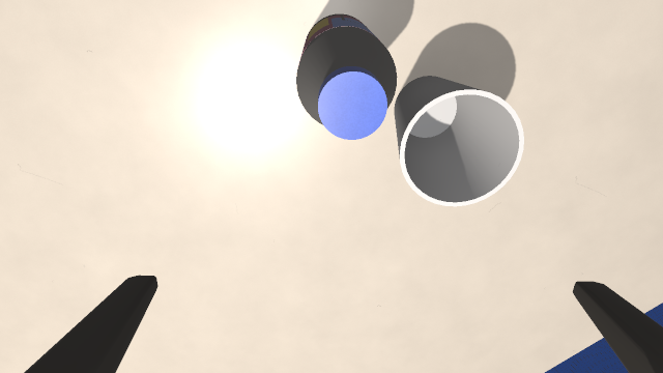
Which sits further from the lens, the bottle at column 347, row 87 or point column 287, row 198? point column 287, row 198
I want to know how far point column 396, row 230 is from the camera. ~41.1 cm
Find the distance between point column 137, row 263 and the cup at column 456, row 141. ~31.2 cm
